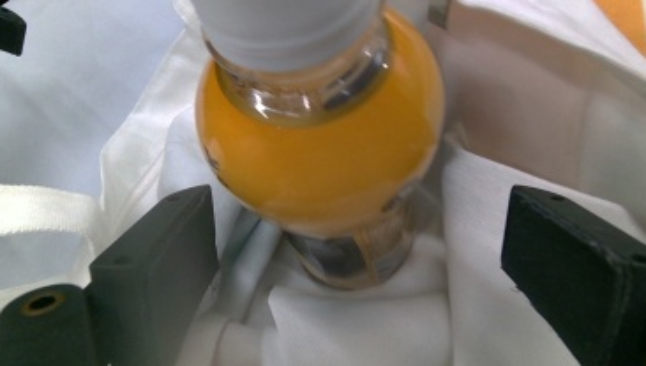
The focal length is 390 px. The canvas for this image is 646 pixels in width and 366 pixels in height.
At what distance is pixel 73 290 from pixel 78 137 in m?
0.234

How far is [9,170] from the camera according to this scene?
0.255 m

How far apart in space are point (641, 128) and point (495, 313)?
0.249 feet

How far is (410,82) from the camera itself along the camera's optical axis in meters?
0.079

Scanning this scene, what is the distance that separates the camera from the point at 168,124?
0.214 metres

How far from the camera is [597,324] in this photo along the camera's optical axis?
67mm

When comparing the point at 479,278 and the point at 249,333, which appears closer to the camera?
the point at 479,278

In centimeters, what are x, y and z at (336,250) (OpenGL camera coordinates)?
(0.5, -2.4, -13.8)

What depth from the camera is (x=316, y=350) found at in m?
0.133

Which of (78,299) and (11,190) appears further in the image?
(11,190)

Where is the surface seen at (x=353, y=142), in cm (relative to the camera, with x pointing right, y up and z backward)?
(0.6, 0.8, -7.6)

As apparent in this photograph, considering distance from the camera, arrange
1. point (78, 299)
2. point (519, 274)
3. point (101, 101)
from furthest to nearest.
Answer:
point (101, 101) → point (519, 274) → point (78, 299)

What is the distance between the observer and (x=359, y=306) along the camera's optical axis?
14.5 centimetres

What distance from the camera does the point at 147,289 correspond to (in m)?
0.064

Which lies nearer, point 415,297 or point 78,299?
point 78,299

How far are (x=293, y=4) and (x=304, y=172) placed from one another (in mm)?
34

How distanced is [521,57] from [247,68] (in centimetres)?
13.0

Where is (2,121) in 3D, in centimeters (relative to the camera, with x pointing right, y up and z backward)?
(-22.8, 4.4, -27.2)

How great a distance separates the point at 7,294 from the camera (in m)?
0.163

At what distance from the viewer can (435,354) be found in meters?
0.134

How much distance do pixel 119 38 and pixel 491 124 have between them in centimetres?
27.2

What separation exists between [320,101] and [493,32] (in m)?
0.118

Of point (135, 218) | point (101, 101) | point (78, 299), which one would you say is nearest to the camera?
point (78, 299)
